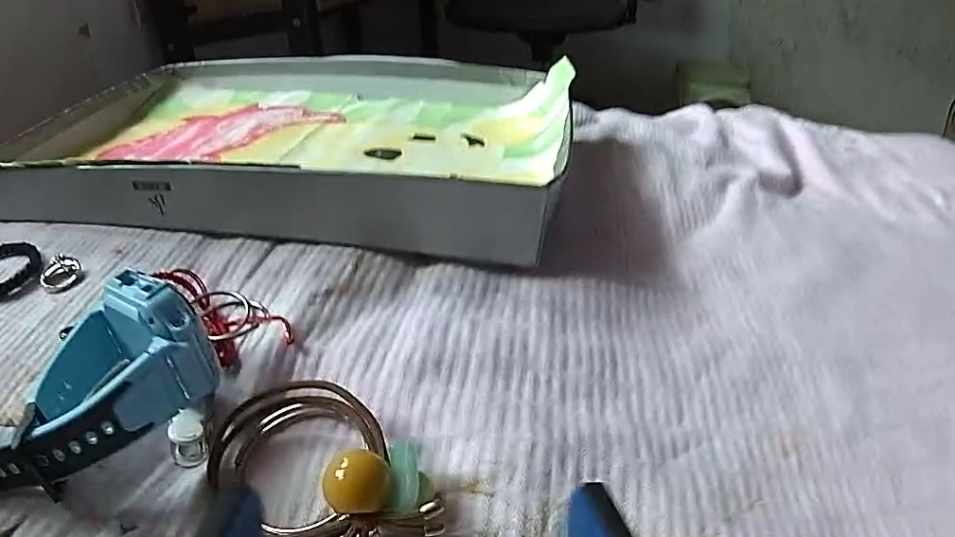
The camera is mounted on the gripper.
Now determine: the grey box at [264, 208] or the yellow bead at [354, 478], which is farther from the camera?
grey box

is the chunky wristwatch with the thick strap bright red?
no, the watch is light blue.

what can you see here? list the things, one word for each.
box, watch, bracelets, ring, bead, cloth, chair

To pick up the yellow bead at [354, 478], how wide is it across? [cm] Just the number.
2

So how far away from us is the bedspread at [785, 369] in this picture? [cm] Just the number.
19

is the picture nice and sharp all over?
no, it's a bit soft and grainy, and the dark tips at the bottom edge are blurry.

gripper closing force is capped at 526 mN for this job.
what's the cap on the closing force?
it's capped at 526 mN.

